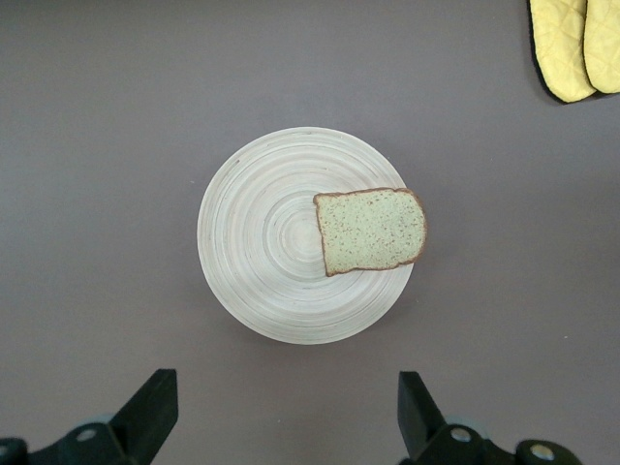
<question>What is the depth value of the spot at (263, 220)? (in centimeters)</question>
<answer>53.4 cm</answer>
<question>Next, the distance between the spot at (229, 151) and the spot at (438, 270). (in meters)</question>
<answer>0.350 m</answer>
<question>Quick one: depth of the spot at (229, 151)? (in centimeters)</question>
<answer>53.5 cm</answer>
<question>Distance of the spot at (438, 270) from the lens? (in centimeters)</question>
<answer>55.4 cm</answer>
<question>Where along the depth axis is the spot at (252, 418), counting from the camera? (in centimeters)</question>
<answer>58.2 cm</answer>
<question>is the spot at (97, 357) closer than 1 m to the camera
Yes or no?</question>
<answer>Yes</answer>
